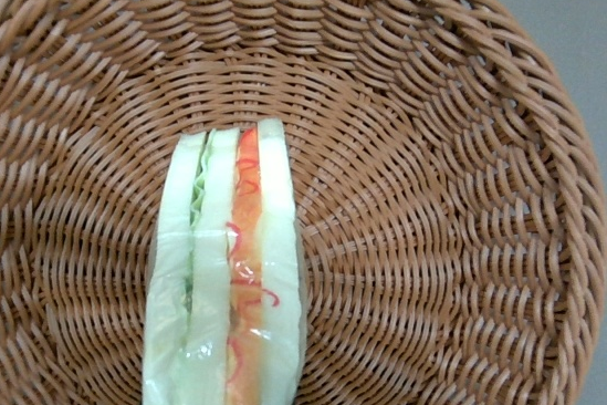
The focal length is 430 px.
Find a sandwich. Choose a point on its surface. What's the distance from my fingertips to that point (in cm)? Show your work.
Where the fingertips would meet: pixel (224, 394), depth ≈ 16.3 cm
Sandwich: pixel (222, 330), depth ≈ 13.1 cm
Ahead = object depth − fingertip depth = 13.1 − 16.3 = -3.2 cm
Right of the fingertips ≈ 0.2 cm
Down from the fingertips ≈ -3.0 cm
Distance = √(ahead² + right² + down²) = √((-3.2)² + 0.2² + (-3.0)²) = 4.4 cm
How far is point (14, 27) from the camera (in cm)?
16.2
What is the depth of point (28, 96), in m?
0.18
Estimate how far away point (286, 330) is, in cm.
13.4
